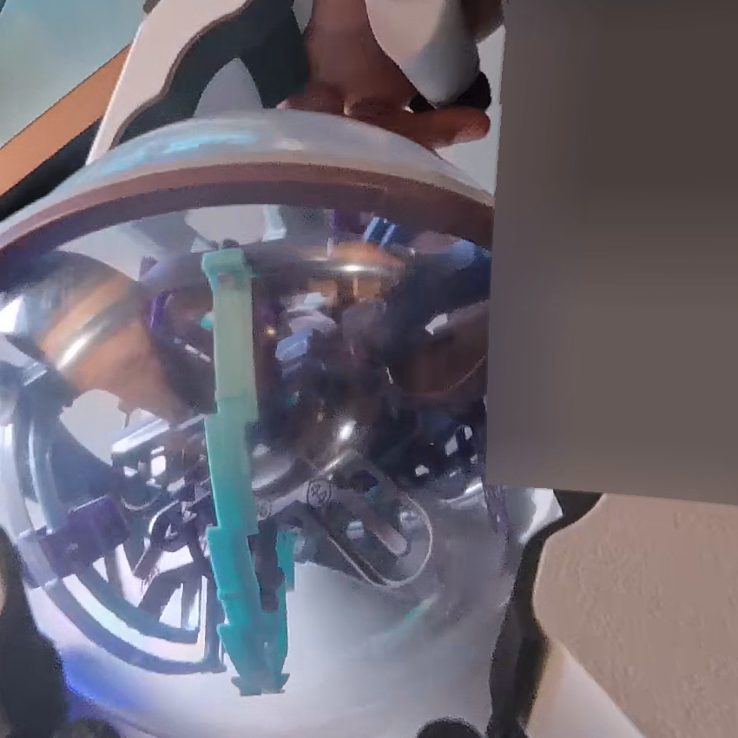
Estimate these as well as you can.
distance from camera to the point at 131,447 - 130 millimetres.
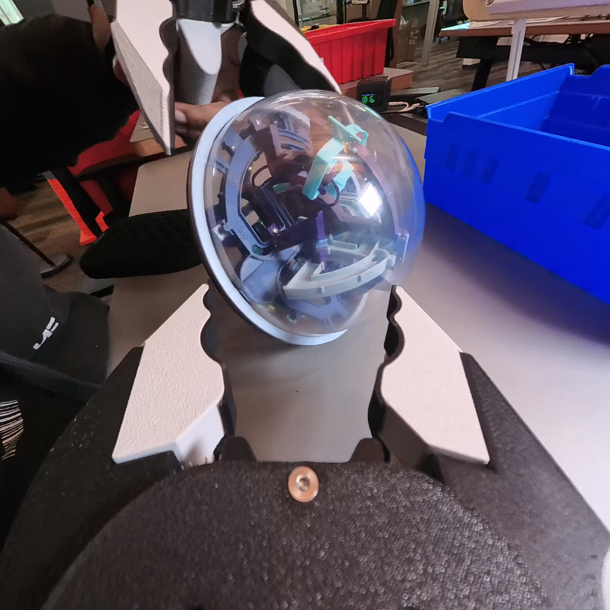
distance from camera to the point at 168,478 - 50 millimetres.
